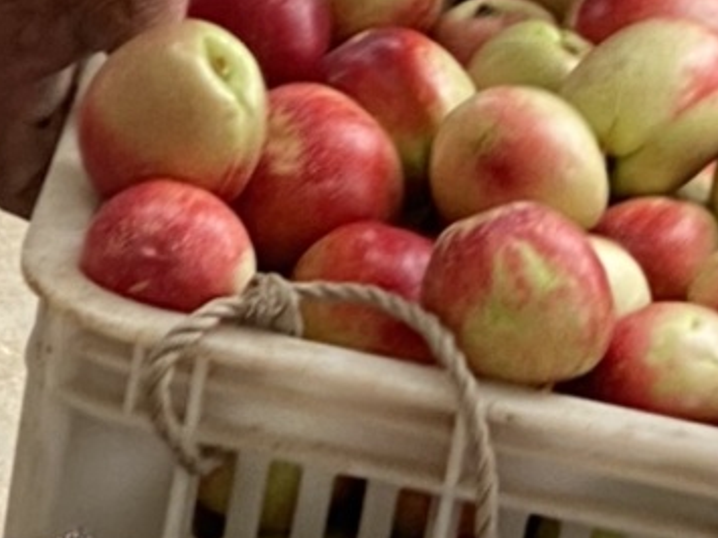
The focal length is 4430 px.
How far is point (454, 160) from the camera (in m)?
1.42
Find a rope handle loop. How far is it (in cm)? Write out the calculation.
Pixel: (290, 318)
Edges: (181, 322), (496, 464)
Size in the image = sqrt((496 - 181)**2 + (464 - 322)**2) = 346 px
Actual size ~ 10.4 cm
Distance from the camera = focal length * actual size / size in the image = 4430 * 10.4 / 346 = 133.2 cm
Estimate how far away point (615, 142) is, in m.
1.45
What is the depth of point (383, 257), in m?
1.38
